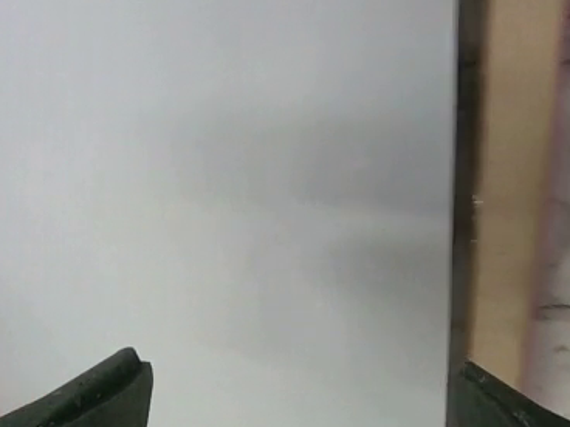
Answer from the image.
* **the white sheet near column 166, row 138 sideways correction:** Left by 5.0 centimetres.
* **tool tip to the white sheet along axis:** 10.6 centimetres.
